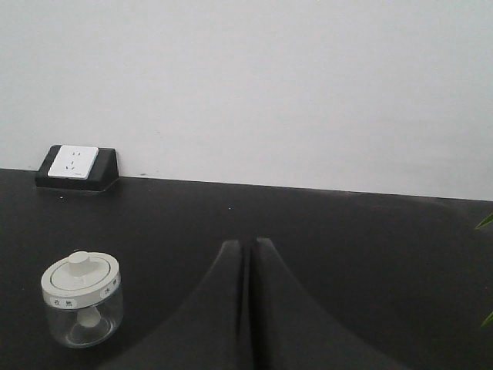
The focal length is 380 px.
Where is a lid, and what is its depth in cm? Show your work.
Location: (82, 279)
Edges: (76, 251), (84, 306)
Span in pixels = √((84 - 76)² + (306 - 251)²) = 56 px
Actual span ≈ 6.1 cm
Distance = focal length · actual span / span in pixels = 380 · 6.1 / 56 = 41.4 cm
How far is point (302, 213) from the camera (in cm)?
74.7
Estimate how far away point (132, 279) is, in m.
0.545
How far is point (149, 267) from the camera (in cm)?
57.1
